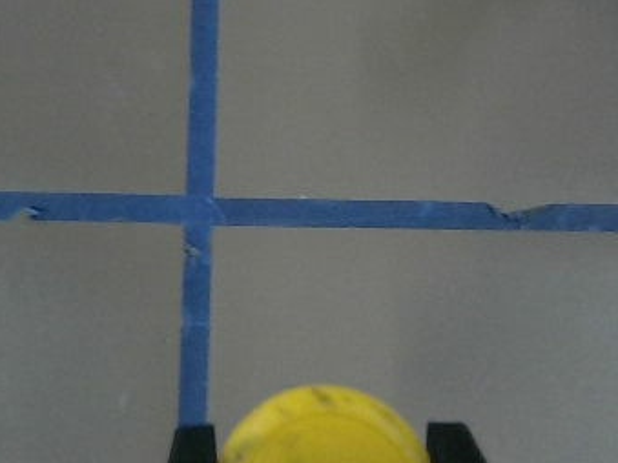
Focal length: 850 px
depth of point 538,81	31 centimetres
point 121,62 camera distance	29 centimetres
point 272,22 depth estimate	30 centimetres
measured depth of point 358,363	30 centimetres
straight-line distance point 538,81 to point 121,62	15 centimetres
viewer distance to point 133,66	29 centimetres
